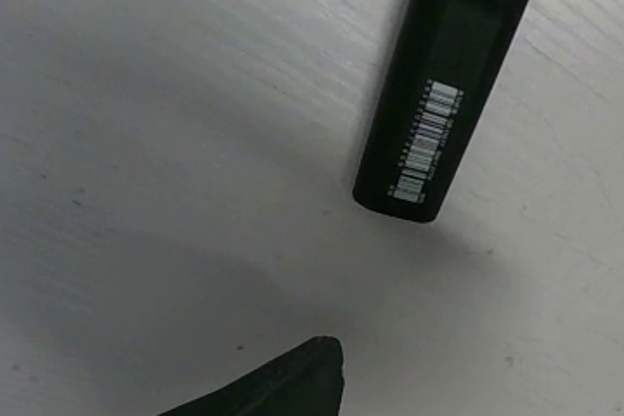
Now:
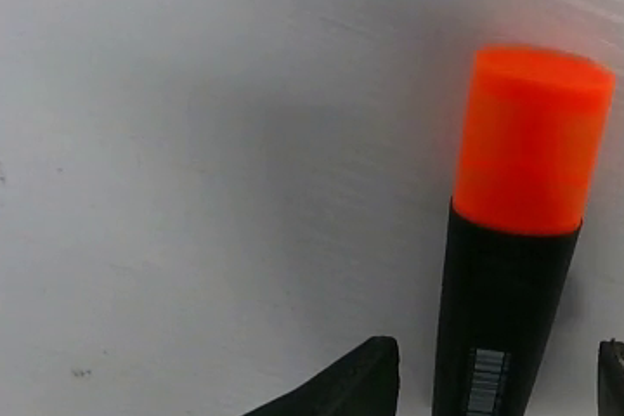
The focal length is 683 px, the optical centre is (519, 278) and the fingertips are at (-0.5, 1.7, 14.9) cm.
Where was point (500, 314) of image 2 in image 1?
[463, 39]
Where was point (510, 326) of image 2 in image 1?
[469, 57]
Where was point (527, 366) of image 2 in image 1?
[471, 116]
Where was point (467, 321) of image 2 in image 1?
[429, 44]
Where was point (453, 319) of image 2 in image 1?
[414, 47]
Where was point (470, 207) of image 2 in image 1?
out of view
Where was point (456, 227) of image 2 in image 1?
out of view
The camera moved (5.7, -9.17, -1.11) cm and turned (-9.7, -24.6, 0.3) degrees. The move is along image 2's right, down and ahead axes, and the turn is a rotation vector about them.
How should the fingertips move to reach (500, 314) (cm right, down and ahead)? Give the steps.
Same point in image 1: (463, 39)
Lens distortion: small
With the camera's turn undone = (463, 39) rotated by (9.7, 24.6, -0.3) degrees = (773, -123)
Shift in y = -123 - 314 = -437 px
Pixels from centre = -123 - 278 = -401 px
Depth = (focal length × move down - pixels from centre × move ahead) / shift = (683 × (-9.17) - (-401) × (-1.11)) / (-437) = (-6263.11 - 445.11) / (-437) = -6708.22 / (-437) = 15.4 cm
Right of the camera = (x - centre x) × depth / focal length = (500 - 519) × 15.4 / 683 = -0.4 cm
Down from the camera = (y - centre y) × depth / focal length = (314 - 278) × 15.4 / 683 = 0.8 cm
From the fingertips = (right, down, depth) - fingertips = (-0.4, 0.8, 15.4) - (-0.5, 1.7, 14.9) = (0.1, -0.9, 0.5) cm
Would closing now pinch that exact spot? maybe
